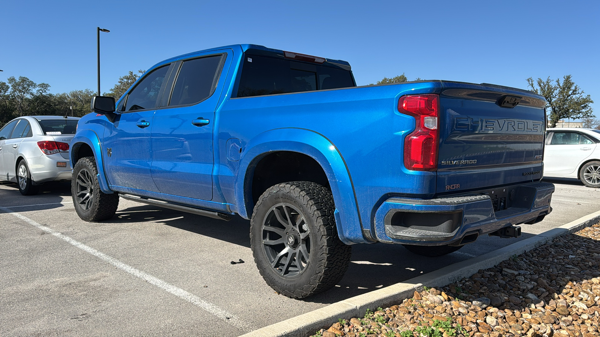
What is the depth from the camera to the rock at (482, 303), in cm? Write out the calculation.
Opposite edges: (471, 302), (490, 302)
Actual span across the view ≈ 14.4 cm
Apparent span = 490 − 471 = 19 px
Focal length ≈ 440 px
Depth = focal length × actual span ÷ apparent span = 440 × 14.4 ÷ 19 = 333.5 cm
